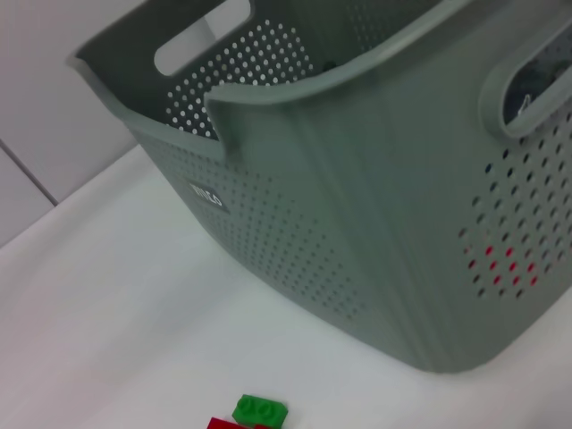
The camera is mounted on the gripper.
depth order the block at pixel 260,411 vs the surface at 210,325 - farther = The surface at 210,325
the storage bin at pixel 357,223 distance from lens = 227 mm
the surface at 208,56 observed depth = 510 mm
depth at the surface at 331,277 = 285 mm
the surface at 300,213 depth beyond the surface at 335,122 = 64 mm
